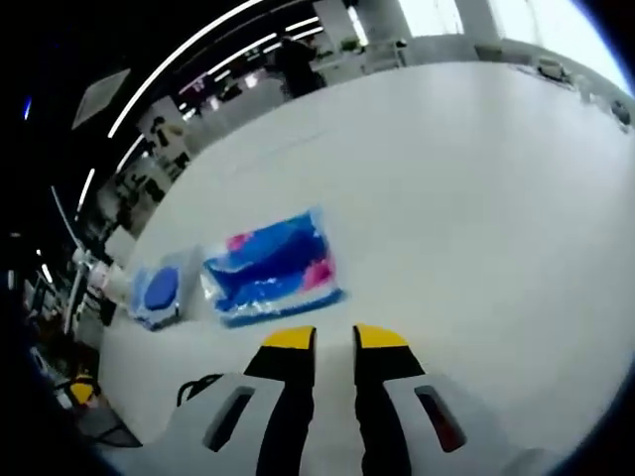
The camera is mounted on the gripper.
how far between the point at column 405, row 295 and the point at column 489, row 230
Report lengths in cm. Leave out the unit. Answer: 9
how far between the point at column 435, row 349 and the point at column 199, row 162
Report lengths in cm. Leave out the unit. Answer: 99
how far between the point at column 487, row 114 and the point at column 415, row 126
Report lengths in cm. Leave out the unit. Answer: 16
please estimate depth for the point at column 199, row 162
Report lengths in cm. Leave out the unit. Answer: 76
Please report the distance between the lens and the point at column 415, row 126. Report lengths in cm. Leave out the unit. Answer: 29
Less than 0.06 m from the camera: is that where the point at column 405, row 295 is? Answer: No.
